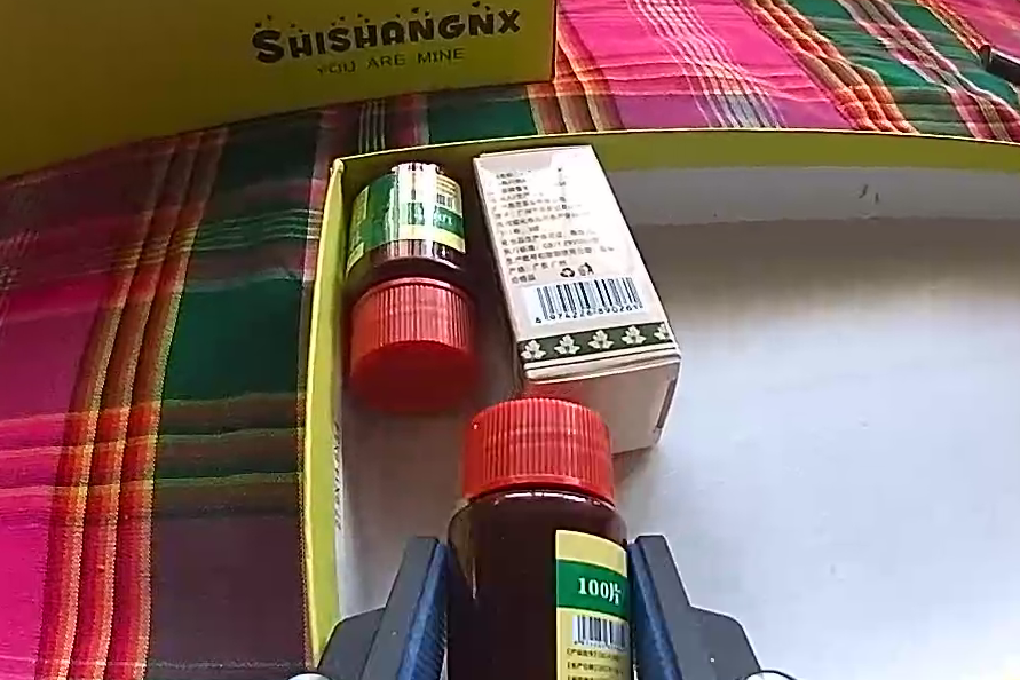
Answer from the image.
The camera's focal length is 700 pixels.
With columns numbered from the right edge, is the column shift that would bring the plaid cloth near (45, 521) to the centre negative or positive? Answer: Negative.
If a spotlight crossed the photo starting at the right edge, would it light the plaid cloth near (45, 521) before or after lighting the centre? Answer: After.
